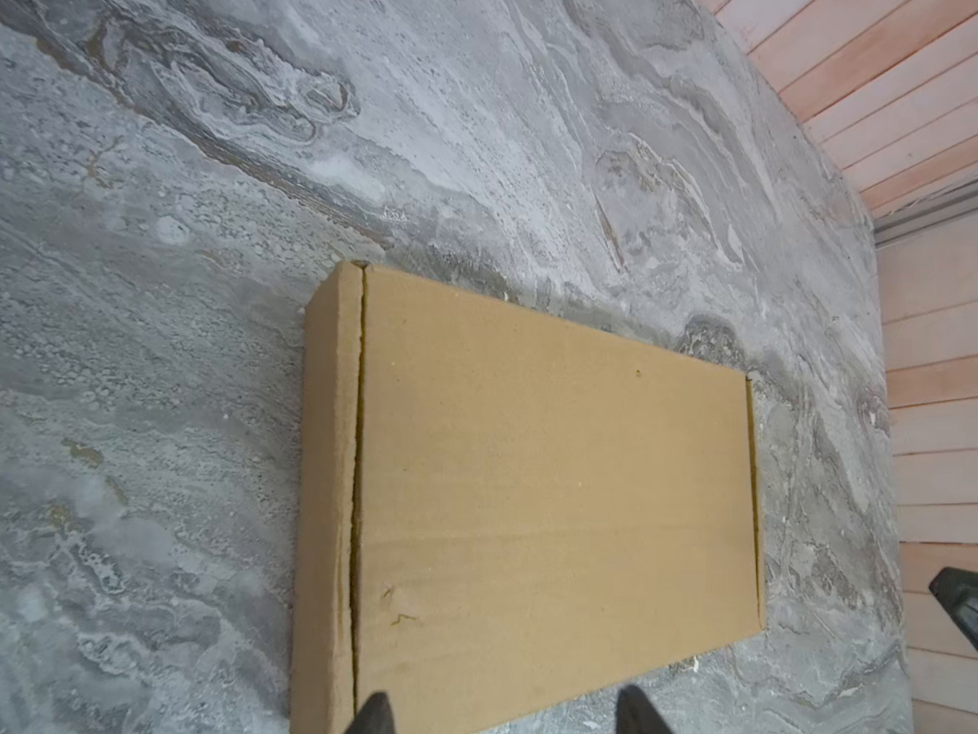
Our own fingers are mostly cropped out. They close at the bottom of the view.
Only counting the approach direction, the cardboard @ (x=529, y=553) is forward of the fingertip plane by 10.1 centimeters.
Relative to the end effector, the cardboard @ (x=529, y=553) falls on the right.
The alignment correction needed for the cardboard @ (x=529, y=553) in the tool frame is 1.3 centimeters right and 4.5 centimeters down.
